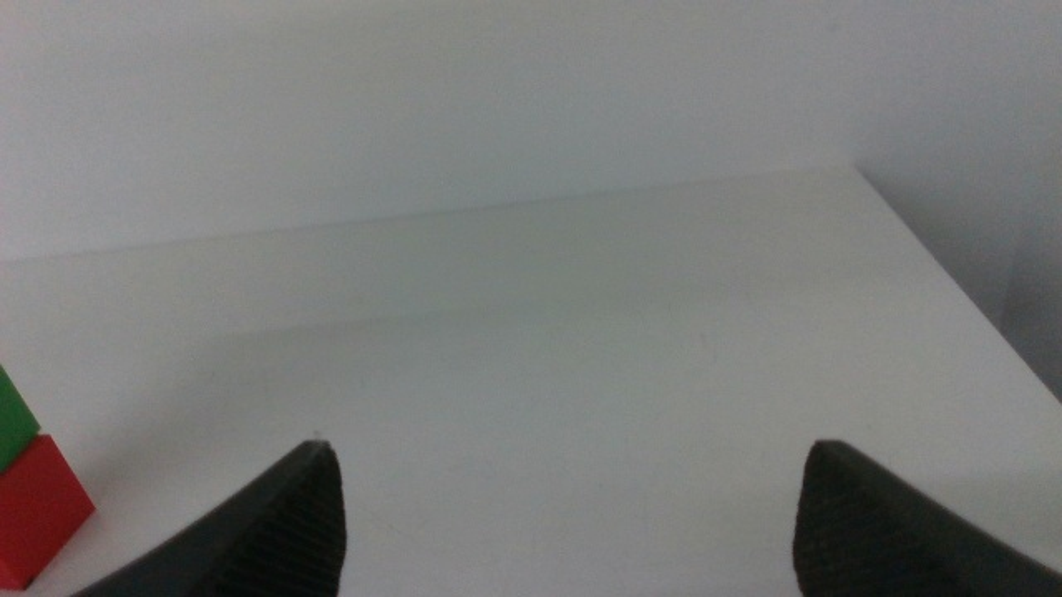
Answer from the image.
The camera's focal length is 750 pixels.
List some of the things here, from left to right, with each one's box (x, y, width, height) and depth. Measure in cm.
red block: [0, 436, 95, 153]; 34.7 cm
green block: [0, 366, 40, 105]; 34.0 cm

